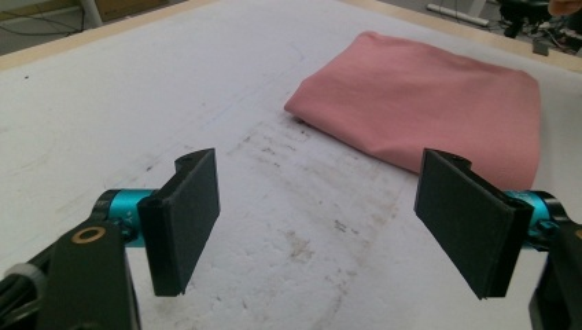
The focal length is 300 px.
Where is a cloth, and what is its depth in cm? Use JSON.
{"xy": [402, 98], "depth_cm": 27.0}
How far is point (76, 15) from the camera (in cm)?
178.0
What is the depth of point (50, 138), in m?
0.228
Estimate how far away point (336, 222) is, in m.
0.192
